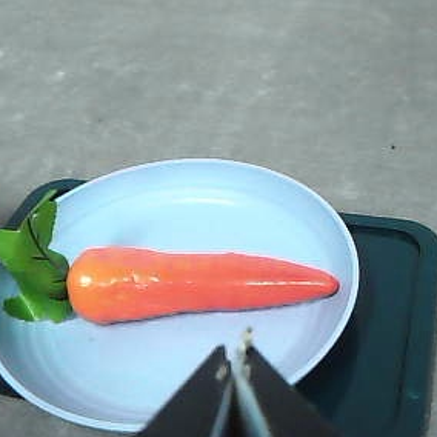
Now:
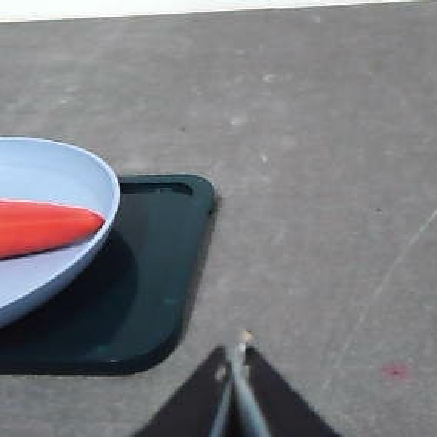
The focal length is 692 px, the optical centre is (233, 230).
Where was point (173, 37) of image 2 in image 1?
[368, 10]
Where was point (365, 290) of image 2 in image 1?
out of view
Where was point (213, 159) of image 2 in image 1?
[431, 195]
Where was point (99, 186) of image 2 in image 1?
[327, 235]
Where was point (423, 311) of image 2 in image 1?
out of view
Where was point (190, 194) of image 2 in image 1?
[416, 249]
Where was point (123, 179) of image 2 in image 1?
[342, 216]
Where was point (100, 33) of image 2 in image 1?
out of view
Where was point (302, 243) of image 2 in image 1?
out of view
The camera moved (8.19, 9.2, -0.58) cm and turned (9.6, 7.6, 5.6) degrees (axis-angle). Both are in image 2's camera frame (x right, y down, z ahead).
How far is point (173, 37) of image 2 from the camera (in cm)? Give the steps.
Match in image 1: (368, 10)
Lens distortion: small
Without the rotation = (368, 10) rotated by (-9.6, -7.6, -5.6) degrees = (256, 128)
Disparity in y = 128 − 37 = 91 px
Pixels from centre = 128 − 230 = -102 px
Depth = (focal length × move down − pixels from centre × move ahead) ÷ disparity = (692 × 9.2 − (-102) × (-0.58)) ÷ 91 = (6366.4 − 59.16) ÷ 91 = 6307.24 ÷ 91 = 69.3 cm
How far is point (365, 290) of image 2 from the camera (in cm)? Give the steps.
Match in image 1: out of view, so can't triangulate
Depth ≈ 33.7 cm
